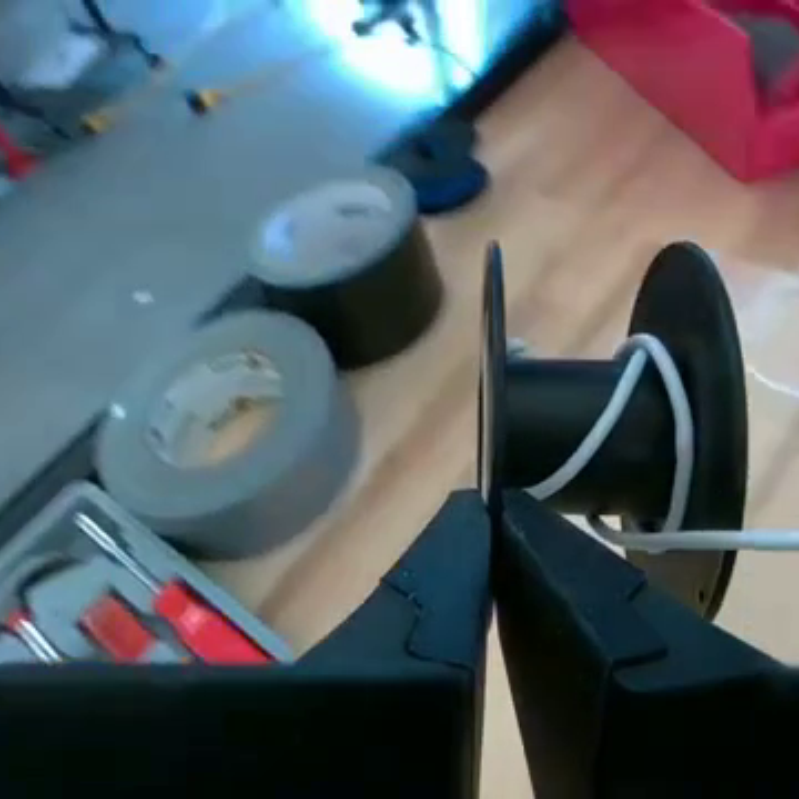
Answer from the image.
Operator: Moving sideways, through which edge could the grey tape roll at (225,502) leave the frame after the shorter trip: left or right?
Robot: Left.
Operator: If the robot was trying to centre the grey tape roll, did its aim overshoot to the right?
Robot: Yes.
